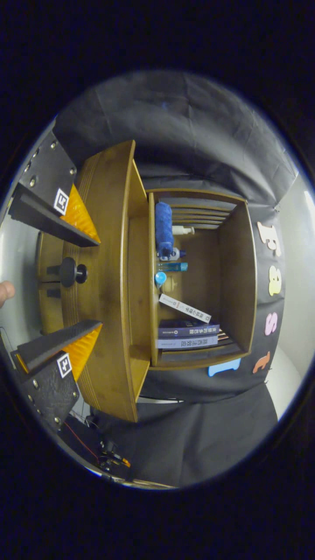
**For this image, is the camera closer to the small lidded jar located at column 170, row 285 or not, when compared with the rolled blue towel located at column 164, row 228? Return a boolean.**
false

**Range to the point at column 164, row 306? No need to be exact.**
71 centimetres

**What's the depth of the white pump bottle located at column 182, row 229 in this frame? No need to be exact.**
62 centimetres

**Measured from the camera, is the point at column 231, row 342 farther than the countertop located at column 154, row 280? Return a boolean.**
true

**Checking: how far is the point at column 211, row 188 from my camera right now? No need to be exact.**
69 centimetres

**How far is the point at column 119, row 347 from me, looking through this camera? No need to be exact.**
15 centimetres

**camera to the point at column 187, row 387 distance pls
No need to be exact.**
81 centimetres

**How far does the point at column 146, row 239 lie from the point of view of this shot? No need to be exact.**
49 centimetres

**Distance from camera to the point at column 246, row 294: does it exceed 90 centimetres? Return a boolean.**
false

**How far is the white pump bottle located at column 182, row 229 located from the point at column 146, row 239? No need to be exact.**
24 centimetres

